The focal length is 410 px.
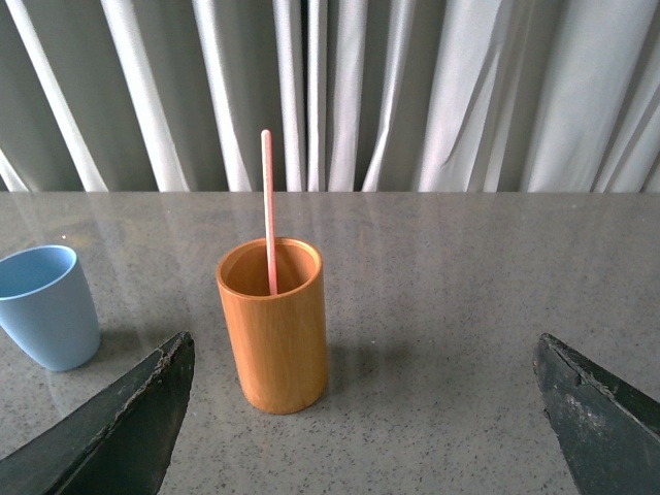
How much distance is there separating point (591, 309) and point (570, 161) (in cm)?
30.2

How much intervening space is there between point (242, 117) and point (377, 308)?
386mm

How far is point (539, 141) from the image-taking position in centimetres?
65.7

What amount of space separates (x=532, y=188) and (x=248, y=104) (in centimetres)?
49.3

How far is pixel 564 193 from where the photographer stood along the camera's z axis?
68.8cm

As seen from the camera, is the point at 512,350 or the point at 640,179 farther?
the point at 640,179

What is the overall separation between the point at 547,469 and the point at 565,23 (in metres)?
0.566

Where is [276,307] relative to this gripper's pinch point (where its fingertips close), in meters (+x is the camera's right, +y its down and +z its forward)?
(-0.045, 0.016, 0.185)

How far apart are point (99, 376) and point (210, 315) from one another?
121 millimetres

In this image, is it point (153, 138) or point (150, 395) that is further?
point (153, 138)

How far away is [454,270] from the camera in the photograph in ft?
1.687

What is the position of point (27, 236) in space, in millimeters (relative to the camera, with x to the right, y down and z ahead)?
(-449, -22, 603)

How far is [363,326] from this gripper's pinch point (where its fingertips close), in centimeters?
34.2

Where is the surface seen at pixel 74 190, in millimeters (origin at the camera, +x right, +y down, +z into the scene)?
(-477, -115, 761)

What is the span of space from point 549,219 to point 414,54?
0.319 meters

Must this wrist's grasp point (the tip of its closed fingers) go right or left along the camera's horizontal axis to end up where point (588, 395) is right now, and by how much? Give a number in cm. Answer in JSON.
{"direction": "right", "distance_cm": 4.3}

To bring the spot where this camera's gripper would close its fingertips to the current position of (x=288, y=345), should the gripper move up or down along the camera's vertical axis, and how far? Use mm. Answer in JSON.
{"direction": "down", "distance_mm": 48}

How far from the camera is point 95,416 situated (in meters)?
0.069

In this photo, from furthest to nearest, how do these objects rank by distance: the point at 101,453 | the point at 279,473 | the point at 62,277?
the point at 62,277 > the point at 279,473 > the point at 101,453

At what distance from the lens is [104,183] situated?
0.719 m

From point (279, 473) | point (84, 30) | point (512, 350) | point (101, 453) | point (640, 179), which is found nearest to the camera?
point (101, 453)

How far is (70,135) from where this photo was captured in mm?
668

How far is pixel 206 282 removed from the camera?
50.6cm

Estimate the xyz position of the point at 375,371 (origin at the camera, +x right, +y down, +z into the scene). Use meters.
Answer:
(0.043, 0.113, 0.386)

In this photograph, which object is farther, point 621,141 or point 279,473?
point 621,141

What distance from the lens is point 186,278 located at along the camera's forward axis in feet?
1.675

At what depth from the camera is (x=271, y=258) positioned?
0.340 m
